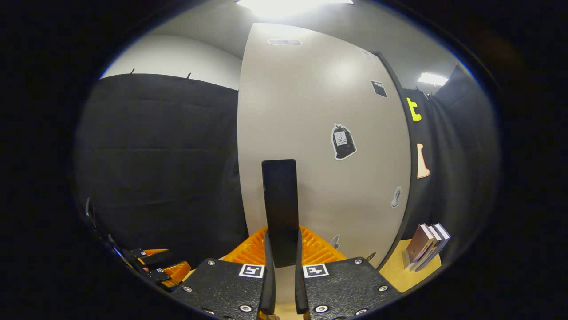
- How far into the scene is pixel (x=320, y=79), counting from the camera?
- Around 16.4cm.
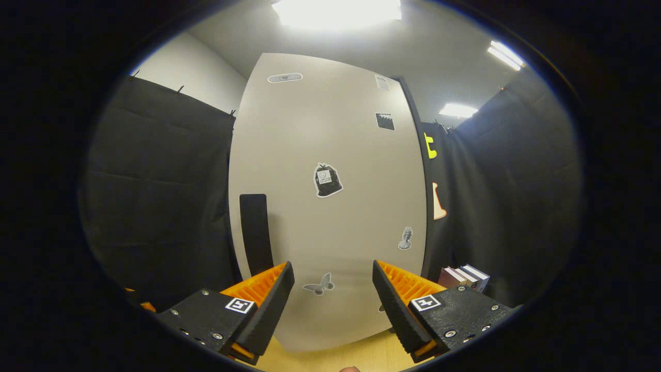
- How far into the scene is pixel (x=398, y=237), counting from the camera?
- Around 24.1cm.
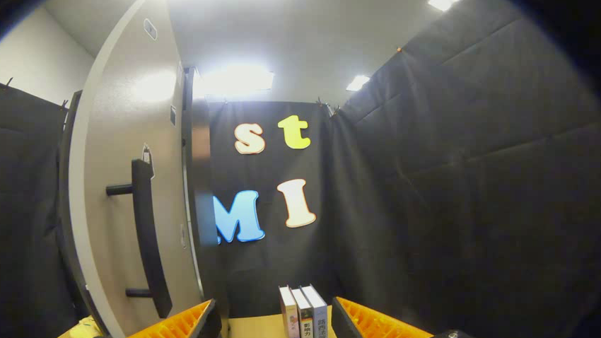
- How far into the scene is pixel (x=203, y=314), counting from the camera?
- Around 10.1cm.
